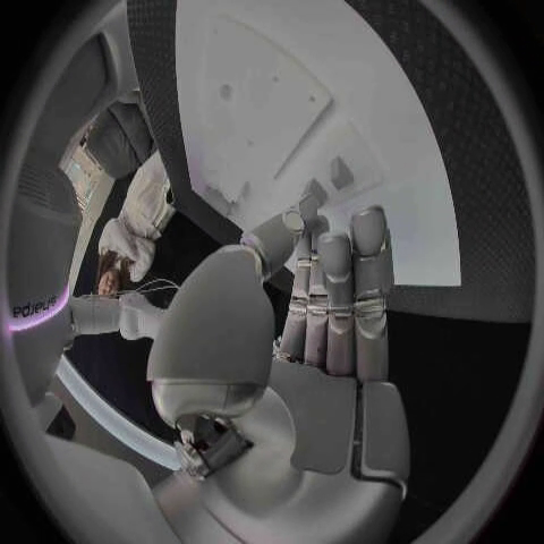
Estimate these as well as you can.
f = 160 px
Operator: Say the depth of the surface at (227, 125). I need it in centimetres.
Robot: Approximately 13.7 cm.
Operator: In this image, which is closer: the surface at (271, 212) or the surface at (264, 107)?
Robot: The surface at (264, 107), it seems.
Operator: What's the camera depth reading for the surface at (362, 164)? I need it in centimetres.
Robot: Approximately 10.5 cm.
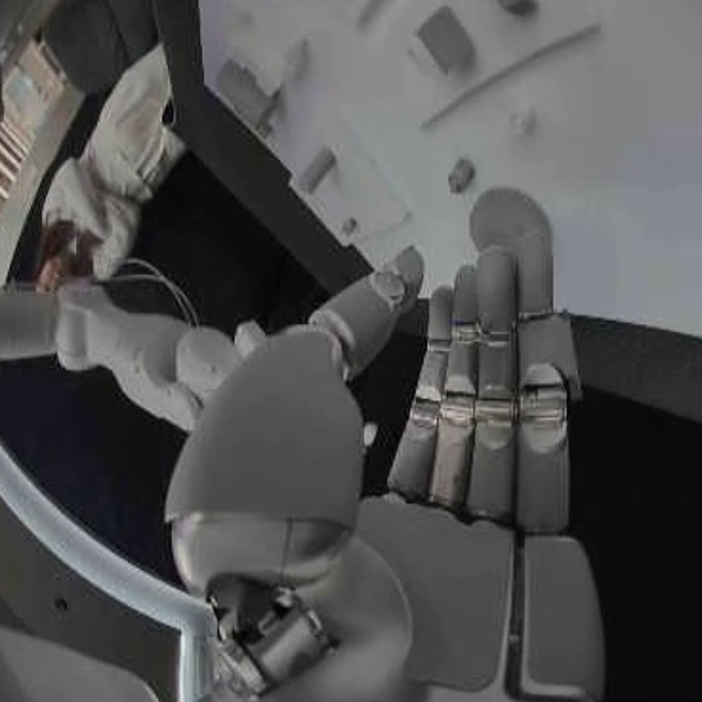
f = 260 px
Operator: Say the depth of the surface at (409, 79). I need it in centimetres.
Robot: Approximately 12.1 cm.
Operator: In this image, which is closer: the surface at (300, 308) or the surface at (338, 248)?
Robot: The surface at (338, 248), it seems.
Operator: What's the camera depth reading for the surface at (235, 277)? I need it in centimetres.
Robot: Approximately 103.1 cm.
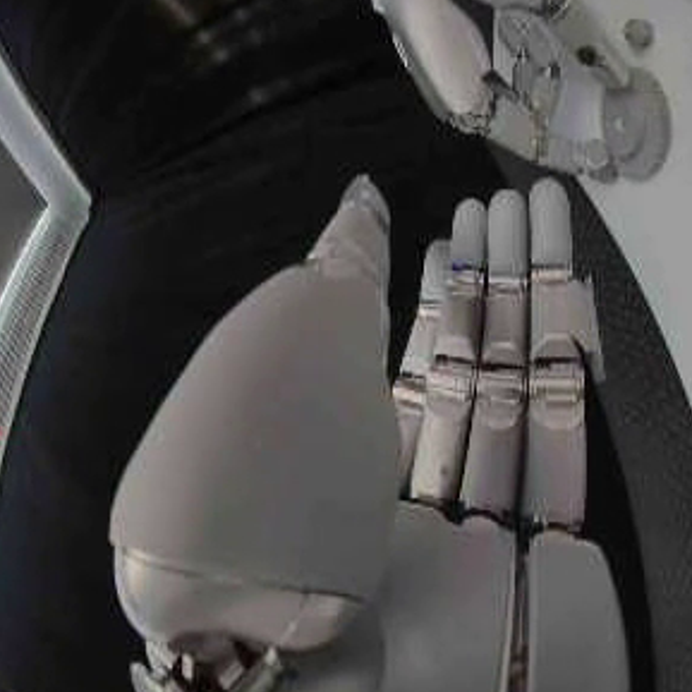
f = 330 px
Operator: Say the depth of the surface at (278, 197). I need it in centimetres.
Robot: Approximately 107.5 cm.
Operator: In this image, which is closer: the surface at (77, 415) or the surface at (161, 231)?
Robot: The surface at (77, 415), it seems.
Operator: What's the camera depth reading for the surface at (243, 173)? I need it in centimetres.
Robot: Approximately 118.2 cm.
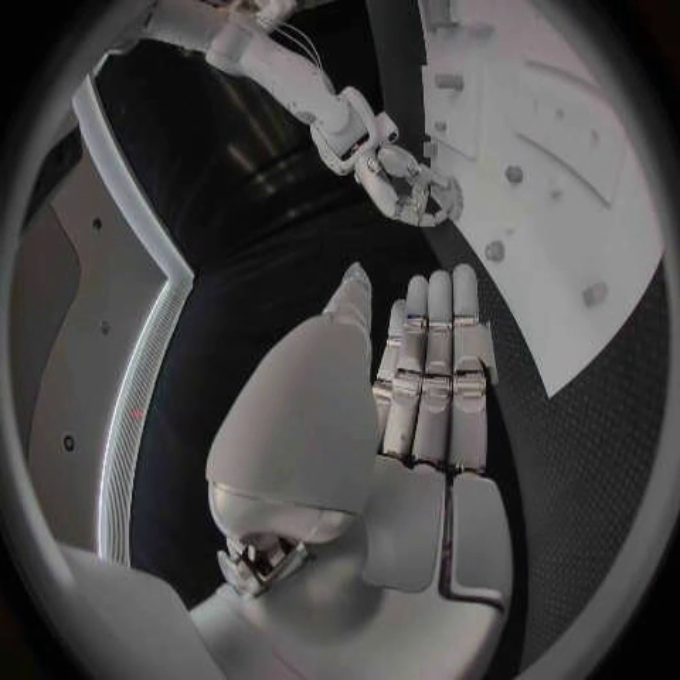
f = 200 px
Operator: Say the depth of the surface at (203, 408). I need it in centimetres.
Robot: Approximately 93.1 cm.
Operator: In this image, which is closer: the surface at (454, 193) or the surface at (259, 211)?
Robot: The surface at (454, 193), it seems.
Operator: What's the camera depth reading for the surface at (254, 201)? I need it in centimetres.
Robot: Approximately 119.6 cm.
